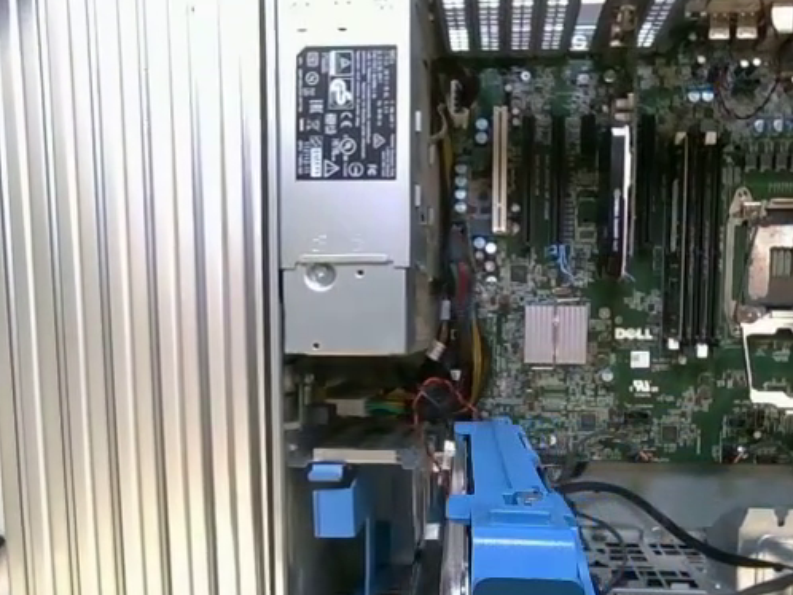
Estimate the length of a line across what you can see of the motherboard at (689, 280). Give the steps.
Physical span ≈ 29.8 cm
Opposite edges: (689, 32), (689, 460)
Span in the image = 460 - 32 = 428 px
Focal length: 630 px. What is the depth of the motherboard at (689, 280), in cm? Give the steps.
Depth = focal length × physical span / span in the image = 630 × 29.8 / 428 = 43.9 cm
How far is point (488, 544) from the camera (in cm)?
10.4
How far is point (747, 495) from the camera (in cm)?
47.2
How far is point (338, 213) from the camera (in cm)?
31.8
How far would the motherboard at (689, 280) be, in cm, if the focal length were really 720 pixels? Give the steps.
Depth = focal length × physical span / span in the image = 720 × 29.8 / 428 = 50.1 cm
